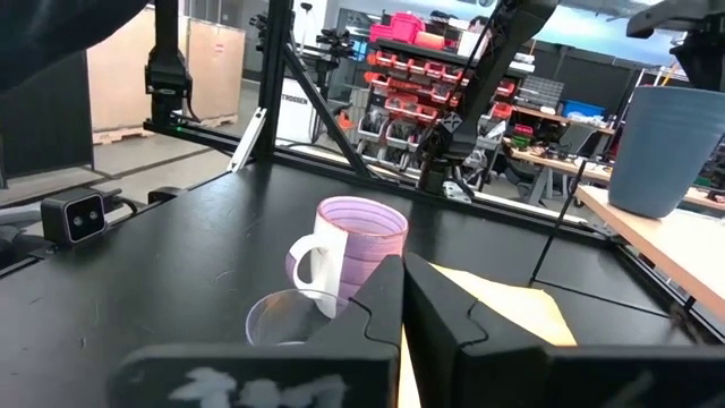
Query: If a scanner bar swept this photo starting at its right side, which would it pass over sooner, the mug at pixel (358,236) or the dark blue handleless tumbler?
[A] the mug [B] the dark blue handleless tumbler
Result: B
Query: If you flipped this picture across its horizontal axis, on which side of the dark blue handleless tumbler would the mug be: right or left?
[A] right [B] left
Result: B
